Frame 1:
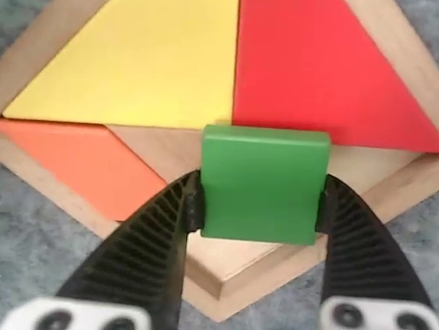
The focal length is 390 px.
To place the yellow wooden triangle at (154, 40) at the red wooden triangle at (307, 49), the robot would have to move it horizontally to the right in the image.
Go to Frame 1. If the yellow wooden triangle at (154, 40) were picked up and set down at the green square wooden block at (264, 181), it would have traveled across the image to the right.
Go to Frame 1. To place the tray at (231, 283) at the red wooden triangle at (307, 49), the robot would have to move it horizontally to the right in the image.
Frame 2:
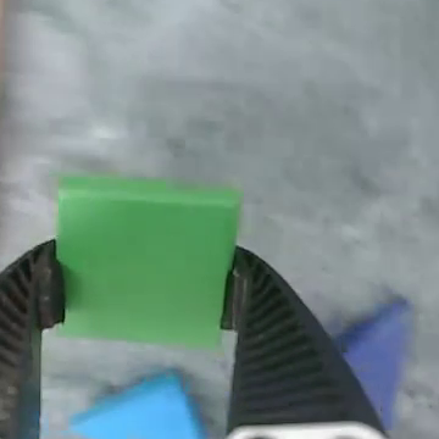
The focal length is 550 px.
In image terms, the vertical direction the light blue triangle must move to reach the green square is up.
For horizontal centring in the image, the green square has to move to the right.
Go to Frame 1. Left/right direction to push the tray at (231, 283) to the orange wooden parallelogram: left.
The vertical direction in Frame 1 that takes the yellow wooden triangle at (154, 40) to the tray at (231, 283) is down.
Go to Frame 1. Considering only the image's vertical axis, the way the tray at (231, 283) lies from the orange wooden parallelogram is down.
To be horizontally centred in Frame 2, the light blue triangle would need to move right.
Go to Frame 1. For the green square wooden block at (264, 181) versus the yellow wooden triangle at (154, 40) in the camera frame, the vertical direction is down.
